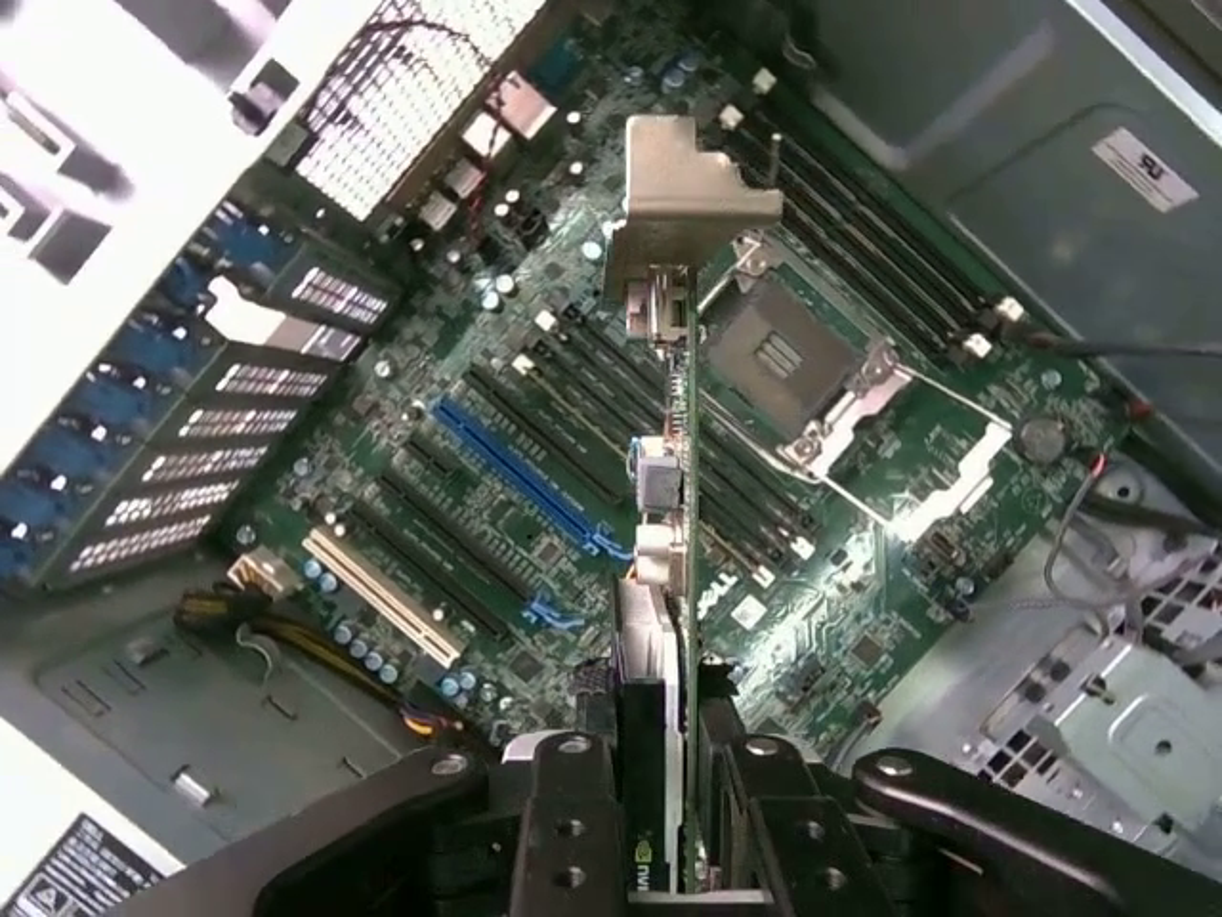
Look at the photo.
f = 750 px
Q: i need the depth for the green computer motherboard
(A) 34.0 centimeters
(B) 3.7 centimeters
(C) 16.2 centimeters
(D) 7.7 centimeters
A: (A)
